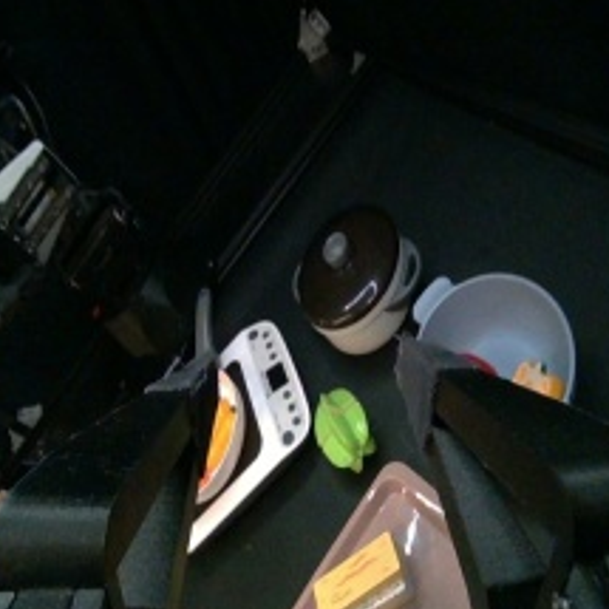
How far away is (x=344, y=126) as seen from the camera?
27.40 inches

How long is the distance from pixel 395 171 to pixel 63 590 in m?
0.564

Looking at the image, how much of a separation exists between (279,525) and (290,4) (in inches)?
25.29

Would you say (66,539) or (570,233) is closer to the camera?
(66,539)

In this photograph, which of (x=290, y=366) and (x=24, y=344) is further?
(x=24, y=344)

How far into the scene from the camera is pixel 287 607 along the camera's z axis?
0.407 m

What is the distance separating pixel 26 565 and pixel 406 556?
13.84 inches

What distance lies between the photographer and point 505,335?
0.397 m

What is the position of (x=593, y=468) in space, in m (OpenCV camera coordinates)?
(0.048, 0.020, 0.074)

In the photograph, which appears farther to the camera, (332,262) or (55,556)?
(332,262)

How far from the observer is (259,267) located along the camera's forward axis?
0.659 metres

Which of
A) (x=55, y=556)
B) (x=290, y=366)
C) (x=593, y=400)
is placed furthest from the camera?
(x=290, y=366)

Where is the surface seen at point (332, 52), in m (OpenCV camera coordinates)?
(0.050, -0.340, 0.802)

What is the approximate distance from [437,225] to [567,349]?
202 millimetres

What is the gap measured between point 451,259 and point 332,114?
319mm

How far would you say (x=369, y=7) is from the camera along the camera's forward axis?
640mm

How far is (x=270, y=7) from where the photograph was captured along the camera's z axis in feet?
2.474

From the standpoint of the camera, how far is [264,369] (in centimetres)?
50.1

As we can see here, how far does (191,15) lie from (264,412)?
1.631 ft

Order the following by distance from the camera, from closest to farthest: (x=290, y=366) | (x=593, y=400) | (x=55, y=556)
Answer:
(x=55, y=556)
(x=593, y=400)
(x=290, y=366)

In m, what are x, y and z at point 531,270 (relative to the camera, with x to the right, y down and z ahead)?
(0.211, -0.024, 0.421)

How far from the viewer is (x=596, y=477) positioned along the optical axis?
0.073 metres

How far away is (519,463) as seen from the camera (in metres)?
0.083
